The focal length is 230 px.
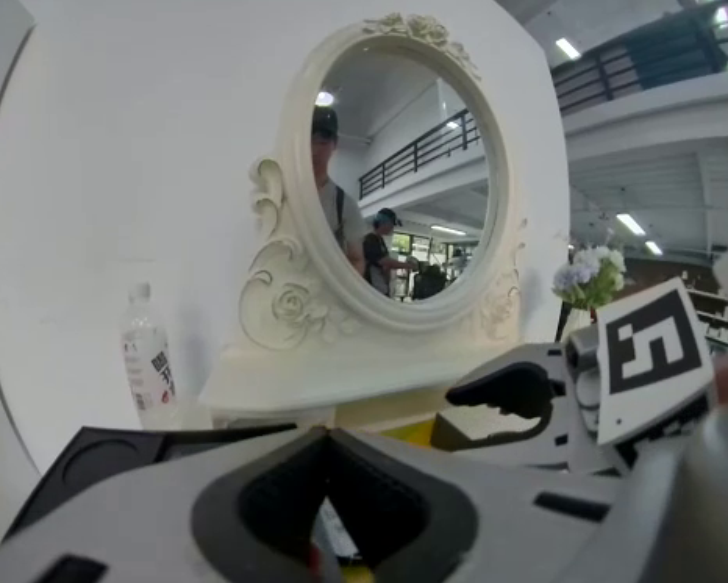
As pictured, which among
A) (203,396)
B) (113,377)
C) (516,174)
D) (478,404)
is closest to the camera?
(478,404)

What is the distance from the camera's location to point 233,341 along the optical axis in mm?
338

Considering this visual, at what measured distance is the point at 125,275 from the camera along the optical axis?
0.33 m

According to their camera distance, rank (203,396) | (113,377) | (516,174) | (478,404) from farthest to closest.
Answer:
(516,174)
(113,377)
(203,396)
(478,404)

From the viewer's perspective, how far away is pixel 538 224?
2.055 ft

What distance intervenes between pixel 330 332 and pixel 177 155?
17.18 inches

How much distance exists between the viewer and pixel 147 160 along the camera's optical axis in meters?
0.30

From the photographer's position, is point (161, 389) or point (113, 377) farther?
point (113, 377)

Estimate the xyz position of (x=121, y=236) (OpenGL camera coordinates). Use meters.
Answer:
(-0.469, 0.121, -0.316)

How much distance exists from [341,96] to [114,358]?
28.43 inches

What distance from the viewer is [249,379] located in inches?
11.56

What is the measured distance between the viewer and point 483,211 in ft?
1.81

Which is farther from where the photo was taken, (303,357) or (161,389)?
(303,357)

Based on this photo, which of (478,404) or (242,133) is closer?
(478,404)

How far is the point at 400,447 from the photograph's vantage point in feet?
0.26

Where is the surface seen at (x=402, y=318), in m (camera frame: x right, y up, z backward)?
(0.072, -0.049, -0.442)

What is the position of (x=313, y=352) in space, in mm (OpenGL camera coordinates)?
(-88, -107, -395)

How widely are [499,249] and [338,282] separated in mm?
389

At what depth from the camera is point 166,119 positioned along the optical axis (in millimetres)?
294

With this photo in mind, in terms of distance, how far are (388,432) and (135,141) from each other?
26.09 inches

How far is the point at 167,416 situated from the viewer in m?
0.23

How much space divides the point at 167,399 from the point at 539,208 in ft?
3.12

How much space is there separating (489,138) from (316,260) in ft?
1.76
